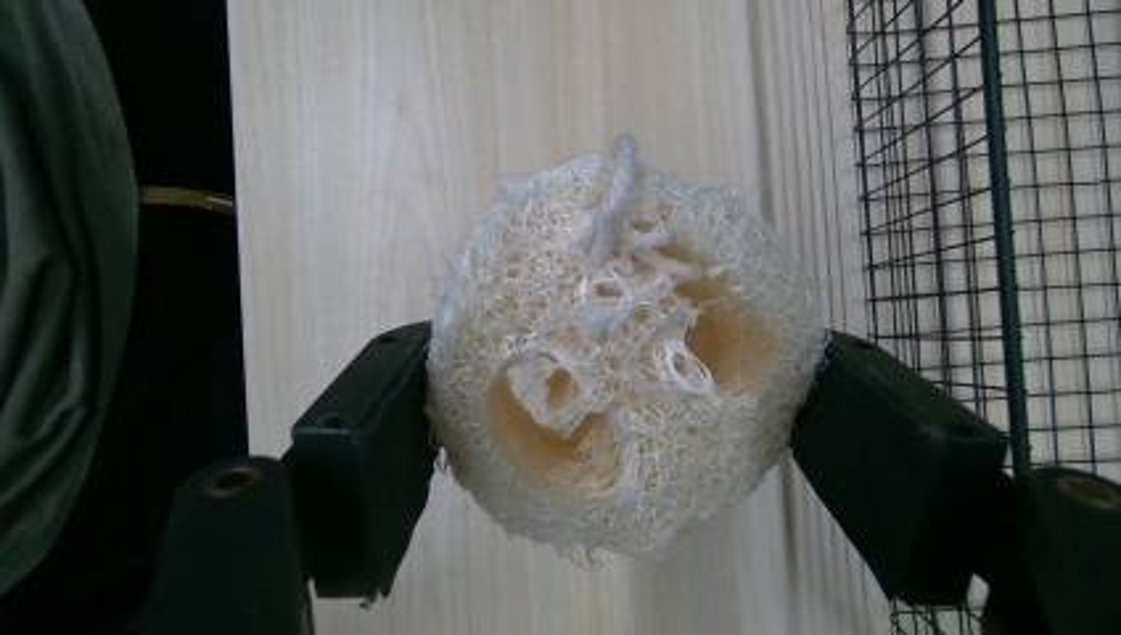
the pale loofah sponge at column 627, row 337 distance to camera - 3 inches.
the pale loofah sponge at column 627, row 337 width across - 2 inches.
